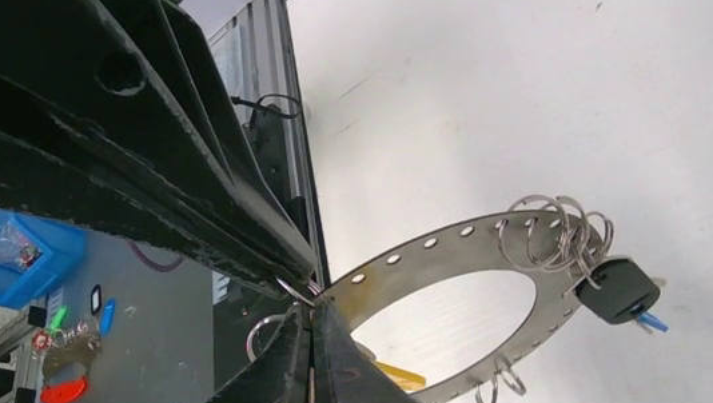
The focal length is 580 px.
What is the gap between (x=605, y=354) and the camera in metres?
0.334

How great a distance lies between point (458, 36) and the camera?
1.686 ft

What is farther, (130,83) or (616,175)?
(616,175)

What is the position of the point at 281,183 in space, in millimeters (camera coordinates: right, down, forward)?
(-77, -17, 579)

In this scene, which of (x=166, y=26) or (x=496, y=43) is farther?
(x=496, y=43)

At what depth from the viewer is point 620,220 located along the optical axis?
0.362 metres

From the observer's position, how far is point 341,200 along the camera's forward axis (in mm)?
523

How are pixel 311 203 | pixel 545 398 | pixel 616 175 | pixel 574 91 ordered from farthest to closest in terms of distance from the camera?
pixel 311 203
pixel 574 91
pixel 616 175
pixel 545 398

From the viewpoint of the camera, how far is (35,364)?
2.546ft

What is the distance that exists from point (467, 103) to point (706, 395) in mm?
267

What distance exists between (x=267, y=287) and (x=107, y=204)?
0.170ft

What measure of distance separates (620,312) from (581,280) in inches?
0.89

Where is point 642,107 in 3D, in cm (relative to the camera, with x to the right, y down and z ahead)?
(18.2, -5.9, 38.4)

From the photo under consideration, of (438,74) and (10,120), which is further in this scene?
(438,74)

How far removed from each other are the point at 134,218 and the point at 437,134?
382mm

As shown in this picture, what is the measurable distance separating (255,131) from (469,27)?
254mm

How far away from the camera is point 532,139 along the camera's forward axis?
1.396 feet

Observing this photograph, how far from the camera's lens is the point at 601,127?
0.396 meters

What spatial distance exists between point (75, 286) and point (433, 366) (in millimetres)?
602

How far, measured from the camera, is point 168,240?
0.131m

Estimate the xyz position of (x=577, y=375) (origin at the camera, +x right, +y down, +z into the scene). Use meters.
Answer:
(0.129, 0.102, 0.339)

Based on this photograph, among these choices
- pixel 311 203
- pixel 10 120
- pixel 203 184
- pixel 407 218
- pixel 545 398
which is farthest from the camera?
pixel 311 203

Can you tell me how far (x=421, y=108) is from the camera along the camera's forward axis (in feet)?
1.659
